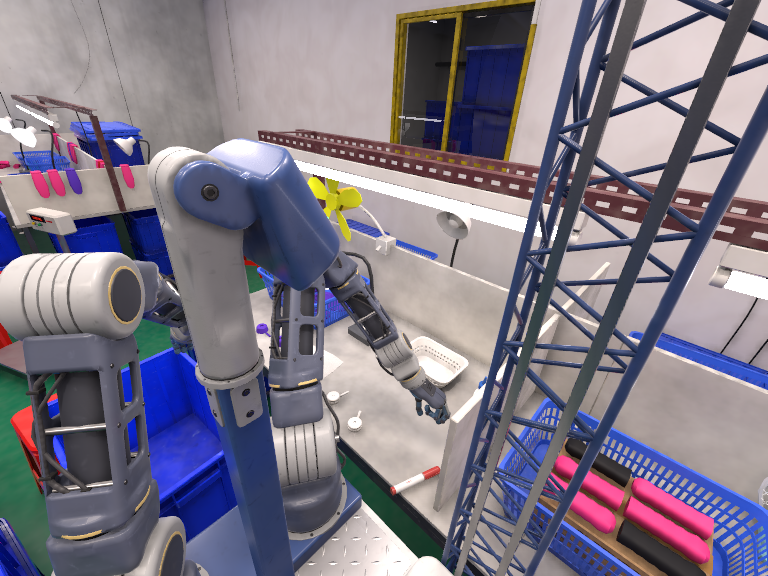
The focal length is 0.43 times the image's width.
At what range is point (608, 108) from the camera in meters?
0.240

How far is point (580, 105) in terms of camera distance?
0.295 m

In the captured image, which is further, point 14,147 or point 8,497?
point 14,147

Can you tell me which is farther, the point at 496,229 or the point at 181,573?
the point at 496,229

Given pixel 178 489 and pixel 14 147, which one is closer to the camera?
pixel 178 489

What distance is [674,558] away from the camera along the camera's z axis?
0.629 m

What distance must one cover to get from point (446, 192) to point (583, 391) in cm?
67.0

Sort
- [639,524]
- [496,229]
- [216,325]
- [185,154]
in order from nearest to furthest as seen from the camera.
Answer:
[185,154] < [216,325] < [639,524] < [496,229]

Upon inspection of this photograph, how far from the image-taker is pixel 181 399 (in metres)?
1.391

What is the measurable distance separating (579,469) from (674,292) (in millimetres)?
206

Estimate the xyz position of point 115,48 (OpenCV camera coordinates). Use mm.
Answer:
(-3153, -2812, 4071)

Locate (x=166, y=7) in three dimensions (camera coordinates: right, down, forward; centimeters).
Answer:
(-267.6, -345.1, 426.6)

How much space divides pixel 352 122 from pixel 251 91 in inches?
75.51

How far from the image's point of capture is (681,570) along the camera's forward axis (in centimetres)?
61.3

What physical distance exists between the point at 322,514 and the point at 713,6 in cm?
77.2

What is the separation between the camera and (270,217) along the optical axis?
0.691 feet

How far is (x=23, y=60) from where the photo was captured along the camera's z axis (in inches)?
141.98

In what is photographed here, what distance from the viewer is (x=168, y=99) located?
461.1cm

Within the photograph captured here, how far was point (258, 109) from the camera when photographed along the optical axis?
440.4cm

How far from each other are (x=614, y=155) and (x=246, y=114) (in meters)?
4.399

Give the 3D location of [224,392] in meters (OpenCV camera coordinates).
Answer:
(-0.120, 0.079, 0.262)

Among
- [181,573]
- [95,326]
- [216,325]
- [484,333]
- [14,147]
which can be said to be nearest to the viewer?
[216,325]

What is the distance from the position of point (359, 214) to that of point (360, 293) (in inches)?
122.71
